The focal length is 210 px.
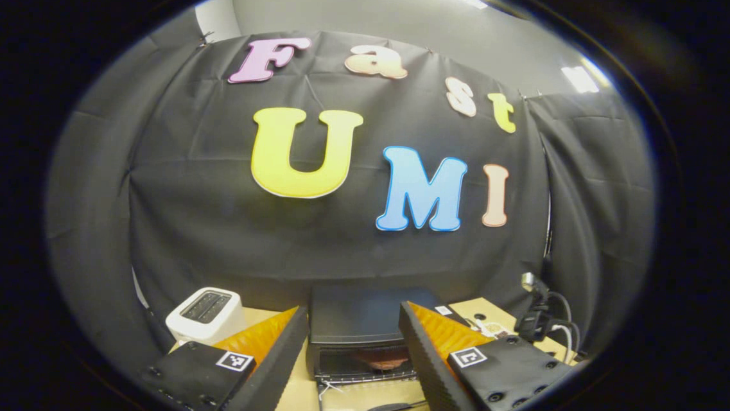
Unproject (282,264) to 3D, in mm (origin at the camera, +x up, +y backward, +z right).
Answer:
(-211, -583, -259)

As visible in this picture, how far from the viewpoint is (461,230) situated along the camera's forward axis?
0.763 metres

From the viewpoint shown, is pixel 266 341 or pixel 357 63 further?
pixel 357 63

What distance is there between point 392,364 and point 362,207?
522mm

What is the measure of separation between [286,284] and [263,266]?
0.101 m

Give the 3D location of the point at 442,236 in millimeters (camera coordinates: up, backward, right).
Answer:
(-131, -738, 299)

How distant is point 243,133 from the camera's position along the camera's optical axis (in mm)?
544

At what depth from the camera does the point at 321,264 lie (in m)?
0.616

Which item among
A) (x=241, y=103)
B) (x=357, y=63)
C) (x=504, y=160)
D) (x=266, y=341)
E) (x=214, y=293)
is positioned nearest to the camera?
(x=266, y=341)

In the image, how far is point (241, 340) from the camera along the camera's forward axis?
0.248 feet

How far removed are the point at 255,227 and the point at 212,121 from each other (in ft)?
1.513

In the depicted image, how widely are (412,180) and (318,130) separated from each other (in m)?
0.371

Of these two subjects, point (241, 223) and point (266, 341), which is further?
point (241, 223)

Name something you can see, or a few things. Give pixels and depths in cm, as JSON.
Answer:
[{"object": "white toaster", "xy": [206, 312], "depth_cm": 30.3}]

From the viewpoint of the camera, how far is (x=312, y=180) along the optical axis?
0.594 metres

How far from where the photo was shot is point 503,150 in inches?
31.84

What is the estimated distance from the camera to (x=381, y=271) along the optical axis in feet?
2.200

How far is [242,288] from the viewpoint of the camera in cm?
55.1
